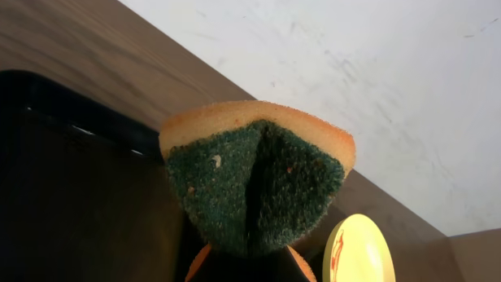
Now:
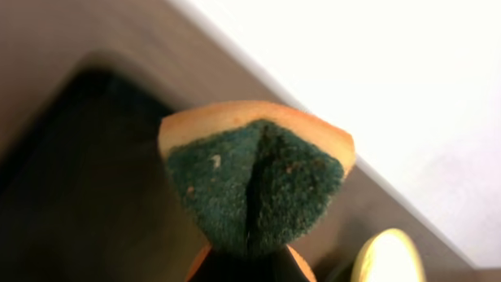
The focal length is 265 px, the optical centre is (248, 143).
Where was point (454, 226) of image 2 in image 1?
[422, 201]
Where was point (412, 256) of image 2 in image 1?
[379, 236]
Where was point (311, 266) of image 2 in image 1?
hidden
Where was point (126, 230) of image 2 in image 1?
[63, 255]
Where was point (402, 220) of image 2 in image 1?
[372, 202]
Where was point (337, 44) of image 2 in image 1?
[282, 37]
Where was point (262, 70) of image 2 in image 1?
[213, 70]
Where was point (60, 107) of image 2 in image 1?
out of view
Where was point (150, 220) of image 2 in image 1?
[92, 240]
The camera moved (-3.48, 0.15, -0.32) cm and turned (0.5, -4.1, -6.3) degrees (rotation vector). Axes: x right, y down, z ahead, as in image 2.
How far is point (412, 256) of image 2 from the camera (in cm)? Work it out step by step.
Same point in image 1: (379, 236)
Lens distortion: small
Without the rotation = (379, 236) rotated by (-0.5, 4.1, 6.3) degrees = (392, 258)
Disparity in x = 392 - 412 = -20 px
Pixels from centre = 392 - 248 = 144 px
Depth = (focal length * move right - pixels from centre * move ahead) / disparity = (265 * (-3.48) - 144 * (-0.32)) / (-20) = (-922.2 - (-46.08)) / (-20) = -876.12 / (-20) = 43.8 cm
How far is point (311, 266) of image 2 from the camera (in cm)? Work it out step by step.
Same point in image 1: hidden, so can't triangulate
Depth: about 33.9 cm
